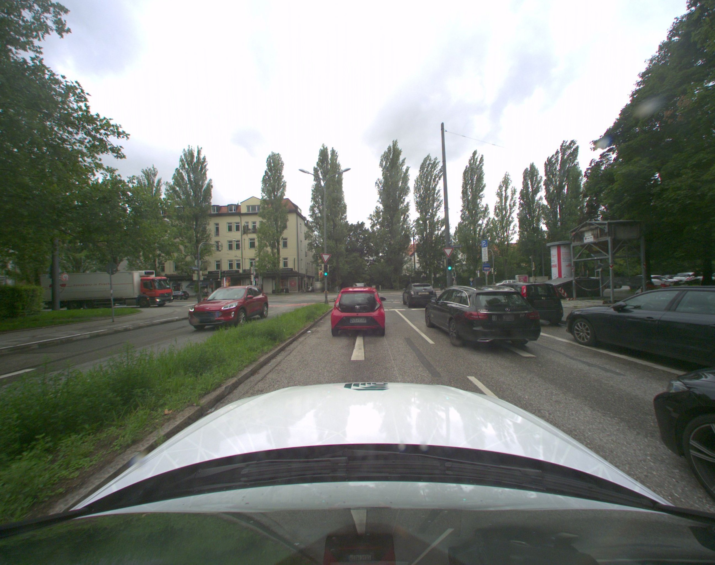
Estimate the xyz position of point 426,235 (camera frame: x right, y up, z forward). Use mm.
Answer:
(13964, 9856, 58853)

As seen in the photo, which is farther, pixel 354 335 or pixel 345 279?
pixel 345 279

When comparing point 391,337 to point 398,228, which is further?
point 398,228

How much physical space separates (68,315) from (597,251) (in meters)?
30.0

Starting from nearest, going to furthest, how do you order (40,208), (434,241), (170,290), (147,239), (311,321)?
(311,321) < (40,208) < (147,239) < (170,290) < (434,241)

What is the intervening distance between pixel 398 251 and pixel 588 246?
35.8 meters

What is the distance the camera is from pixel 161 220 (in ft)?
43.7

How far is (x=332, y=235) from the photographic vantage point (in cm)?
5059

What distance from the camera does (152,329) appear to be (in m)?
11.3

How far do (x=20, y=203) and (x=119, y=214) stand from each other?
328 cm

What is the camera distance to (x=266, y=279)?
58998mm

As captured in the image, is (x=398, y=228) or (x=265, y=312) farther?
(x=398, y=228)

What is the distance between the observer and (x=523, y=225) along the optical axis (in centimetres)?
5850

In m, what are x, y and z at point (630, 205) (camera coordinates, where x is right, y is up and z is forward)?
(14.50, 4.05, 14.49)

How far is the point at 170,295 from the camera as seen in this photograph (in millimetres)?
28191

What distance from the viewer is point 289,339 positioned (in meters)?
6.94

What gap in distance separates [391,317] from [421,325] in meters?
2.55

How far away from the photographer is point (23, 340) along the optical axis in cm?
877

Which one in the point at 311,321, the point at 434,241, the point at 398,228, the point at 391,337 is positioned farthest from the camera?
the point at 434,241

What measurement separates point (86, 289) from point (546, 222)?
243ft

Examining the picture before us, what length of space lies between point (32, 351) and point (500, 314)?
1280 cm

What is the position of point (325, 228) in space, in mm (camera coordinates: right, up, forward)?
(-7019, 9878, 51466)

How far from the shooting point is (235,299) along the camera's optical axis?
36.0ft
